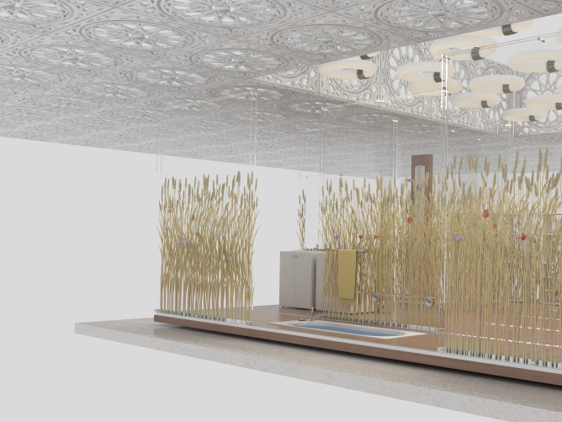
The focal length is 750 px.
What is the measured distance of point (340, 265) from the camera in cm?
885

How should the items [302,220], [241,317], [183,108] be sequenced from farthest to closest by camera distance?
[302,220] > [183,108] > [241,317]

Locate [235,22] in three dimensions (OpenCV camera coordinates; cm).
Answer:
(-38, -160, 639)

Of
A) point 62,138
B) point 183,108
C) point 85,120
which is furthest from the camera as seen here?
point 62,138

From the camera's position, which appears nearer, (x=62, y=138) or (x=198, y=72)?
(x=198, y=72)

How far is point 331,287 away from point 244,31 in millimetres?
3557

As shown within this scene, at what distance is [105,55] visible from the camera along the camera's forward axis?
763 cm

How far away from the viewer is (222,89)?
364 inches

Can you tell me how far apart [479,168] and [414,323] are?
249 cm

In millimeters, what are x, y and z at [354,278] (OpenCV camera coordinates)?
(861, 787, 8688)

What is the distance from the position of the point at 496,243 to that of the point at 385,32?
2079 mm

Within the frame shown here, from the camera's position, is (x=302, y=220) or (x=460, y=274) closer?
(x=460, y=274)

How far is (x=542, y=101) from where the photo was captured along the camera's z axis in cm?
588

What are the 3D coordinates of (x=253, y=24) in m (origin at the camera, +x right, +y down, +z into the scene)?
(-0.23, -1.59, 6.42)

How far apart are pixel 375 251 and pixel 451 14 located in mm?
3264

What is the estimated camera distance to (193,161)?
9.08 m

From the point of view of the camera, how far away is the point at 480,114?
20.6 feet

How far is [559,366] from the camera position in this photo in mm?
5674

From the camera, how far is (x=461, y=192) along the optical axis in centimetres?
637

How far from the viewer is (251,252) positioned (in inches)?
329

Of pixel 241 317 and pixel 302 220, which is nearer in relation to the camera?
pixel 241 317

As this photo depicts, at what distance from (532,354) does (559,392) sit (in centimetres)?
36

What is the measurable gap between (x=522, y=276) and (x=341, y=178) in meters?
3.43
